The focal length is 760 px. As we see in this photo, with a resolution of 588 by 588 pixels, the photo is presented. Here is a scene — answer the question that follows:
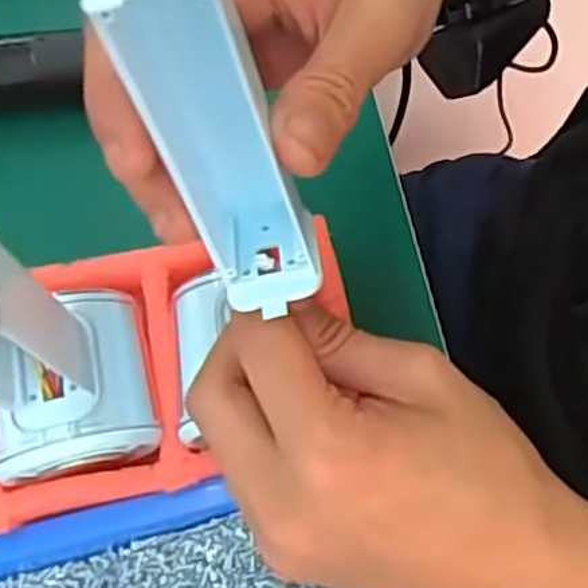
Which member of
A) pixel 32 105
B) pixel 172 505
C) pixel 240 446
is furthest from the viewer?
pixel 32 105

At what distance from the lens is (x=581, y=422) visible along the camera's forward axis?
0.369 metres

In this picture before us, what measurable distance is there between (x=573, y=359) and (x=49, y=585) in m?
0.251

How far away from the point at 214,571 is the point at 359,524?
0.126m

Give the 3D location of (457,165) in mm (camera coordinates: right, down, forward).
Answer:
(118, -92, 535)

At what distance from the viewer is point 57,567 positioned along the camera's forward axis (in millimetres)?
315

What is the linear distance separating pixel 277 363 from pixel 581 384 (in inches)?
8.77

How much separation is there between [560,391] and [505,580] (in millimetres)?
184

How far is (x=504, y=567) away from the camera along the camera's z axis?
21.5 cm

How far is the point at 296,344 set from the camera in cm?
20.8

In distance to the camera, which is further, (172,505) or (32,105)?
(32,105)

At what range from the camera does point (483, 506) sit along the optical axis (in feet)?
0.692

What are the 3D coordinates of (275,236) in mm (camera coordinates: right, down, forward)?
(-5, -17, 223)

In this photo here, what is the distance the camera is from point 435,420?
0.692 feet

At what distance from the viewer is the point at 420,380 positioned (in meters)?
0.220

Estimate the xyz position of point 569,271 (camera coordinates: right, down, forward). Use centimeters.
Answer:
(14.4, -1.1, 38.8)

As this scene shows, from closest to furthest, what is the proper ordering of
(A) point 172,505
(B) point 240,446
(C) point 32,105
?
(B) point 240,446, (A) point 172,505, (C) point 32,105

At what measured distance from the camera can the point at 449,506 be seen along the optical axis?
0.207m

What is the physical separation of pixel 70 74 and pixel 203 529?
21.6cm

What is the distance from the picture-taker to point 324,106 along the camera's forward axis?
0.190m
